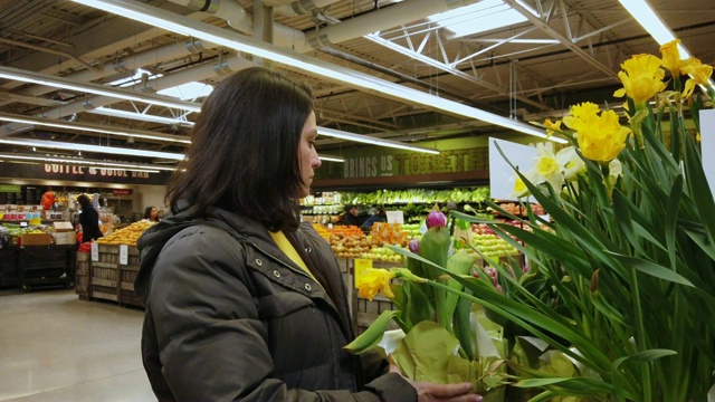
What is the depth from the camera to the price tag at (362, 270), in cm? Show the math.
Edges: (356, 258), (356, 286)
Actual span across the line of sight ≈ 22.8 cm
Apparent span = 286 - 258 = 28 px
Focal length ≈ 560 px
Distance from the camera = focal length × actual span / apparent span = 560 × 22.8 / 28 = 456.0 cm
